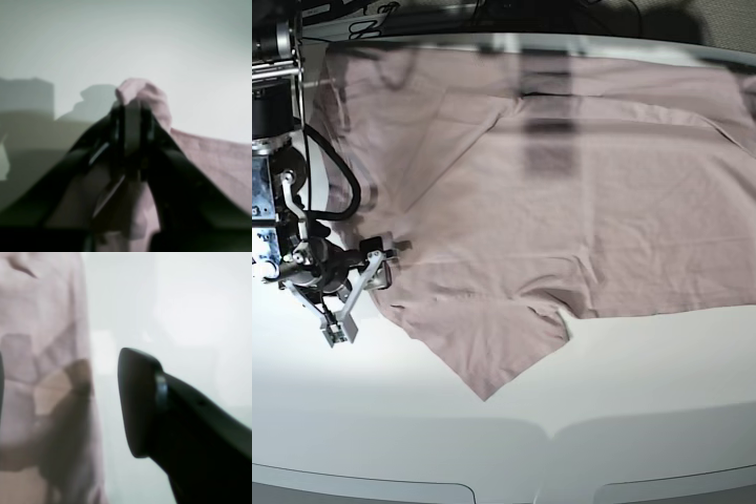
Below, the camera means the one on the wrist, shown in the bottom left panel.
Q: If you measured straight from point (169,451) to point (230,330) with a ruler, what would you get? In millimetres, please.
A: 100
Q: What is the depth value of point (230,330)? In millimetres, please.
A: 162
Q: Camera distance of point (13,412)? In millimetres, please.
A: 127
Q: Point (28,397) — depth? In millimetres, please.
A: 129
Q: In this picture, how far from the camera is point (82,388)? In millimetres, please.
A: 137
Q: Check if point (79,322) is closer to camera than point (169,451). Answer yes or no.
A: No
